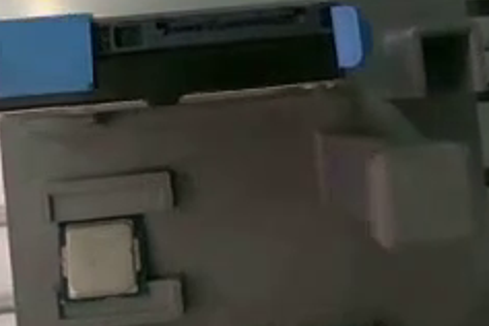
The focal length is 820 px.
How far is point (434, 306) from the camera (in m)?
0.372
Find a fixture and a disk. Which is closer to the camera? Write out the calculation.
Fixture: pixel (242, 180), depth: about 37.0 cm
Disk: pixel (161, 52), depth: about 22.4 cm
Depths: 22.4 < 37.0
Closer: disk
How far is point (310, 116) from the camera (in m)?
0.373
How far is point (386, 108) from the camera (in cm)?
37.5
